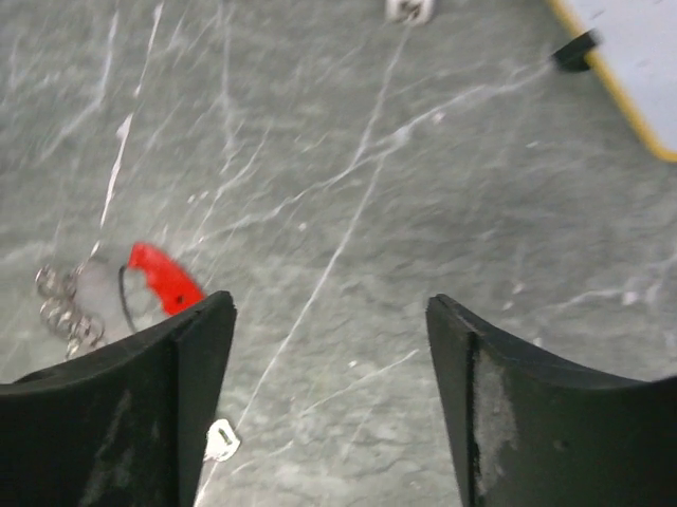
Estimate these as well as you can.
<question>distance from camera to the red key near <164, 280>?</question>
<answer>roughly 0.313 metres</answer>
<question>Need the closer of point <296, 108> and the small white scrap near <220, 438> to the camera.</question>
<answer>the small white scrap near <220, 438></answer>
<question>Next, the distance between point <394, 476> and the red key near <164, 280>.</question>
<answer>roughly 0.215 metres</answer>
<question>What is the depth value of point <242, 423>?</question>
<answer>roughly 0.286 metres</answer>
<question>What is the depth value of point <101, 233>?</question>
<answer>roughly 0.326 metres</answer>
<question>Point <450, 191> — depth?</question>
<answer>roughly 0.319 metres</answer>
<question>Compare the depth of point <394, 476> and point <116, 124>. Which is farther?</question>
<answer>point <116, 124></answer>
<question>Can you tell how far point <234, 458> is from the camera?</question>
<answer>roughly 0.280 metres</answer>
